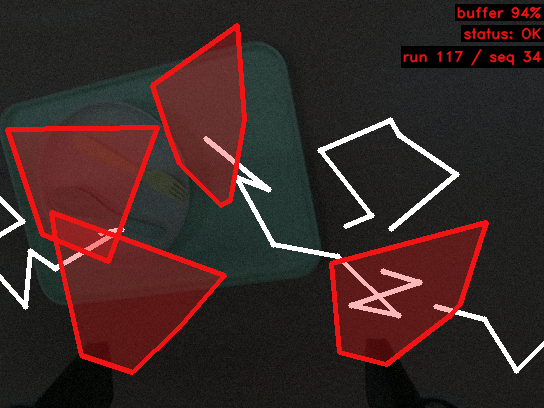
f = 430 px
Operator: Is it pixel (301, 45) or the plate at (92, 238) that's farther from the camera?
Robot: plate at (92, 238)
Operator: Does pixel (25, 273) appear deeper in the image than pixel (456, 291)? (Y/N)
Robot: Y
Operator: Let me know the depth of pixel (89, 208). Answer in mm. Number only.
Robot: 525
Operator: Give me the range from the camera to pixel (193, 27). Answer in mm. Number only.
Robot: 480
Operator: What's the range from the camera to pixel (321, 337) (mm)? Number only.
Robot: 514
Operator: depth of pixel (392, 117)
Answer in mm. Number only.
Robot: 455
